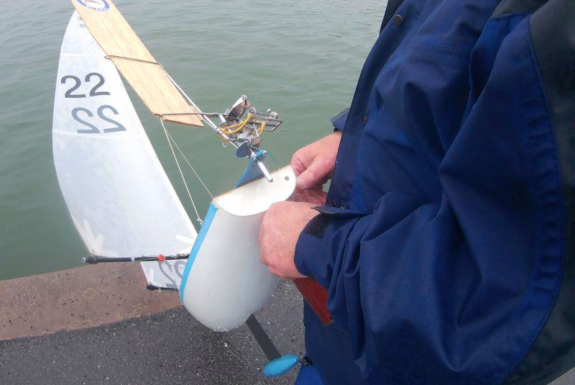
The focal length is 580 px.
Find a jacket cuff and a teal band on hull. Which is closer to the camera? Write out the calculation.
Jacket cuff: at (323, 242), depth ≈ 73.6 cm
Teal band on hull: at (197, 247), depth ≈ 95.8 cm
Comparison: 73.6 < 95.8
Closer: jacket cuff
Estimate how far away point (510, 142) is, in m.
0.560
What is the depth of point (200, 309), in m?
1.025
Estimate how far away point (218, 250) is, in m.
0.944
